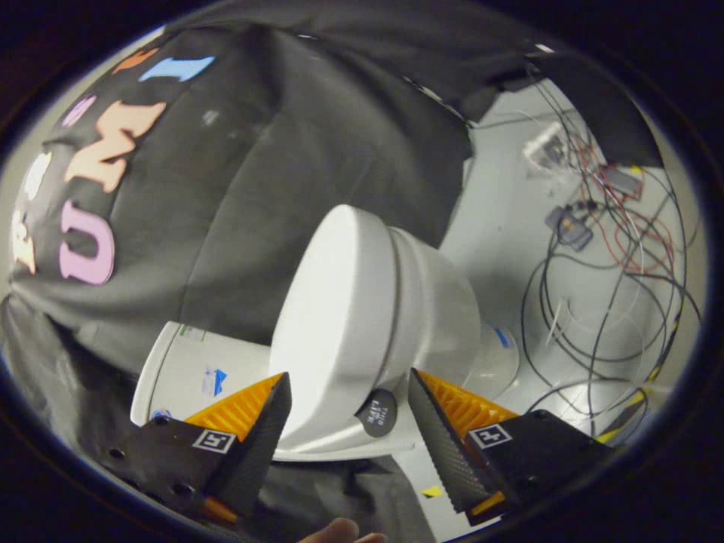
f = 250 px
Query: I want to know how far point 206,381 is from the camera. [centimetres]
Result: Close to 38.0 centimetres.
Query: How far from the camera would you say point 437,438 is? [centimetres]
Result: It's about 8.1 centimetres away.
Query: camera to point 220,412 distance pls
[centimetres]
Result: Approximately 8.1 centimetres.
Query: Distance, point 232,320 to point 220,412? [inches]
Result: Around 26.8 inches, point to point.
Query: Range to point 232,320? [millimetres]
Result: Its depth is about 670 millimetres.
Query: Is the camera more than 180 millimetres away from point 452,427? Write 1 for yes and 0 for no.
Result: 0
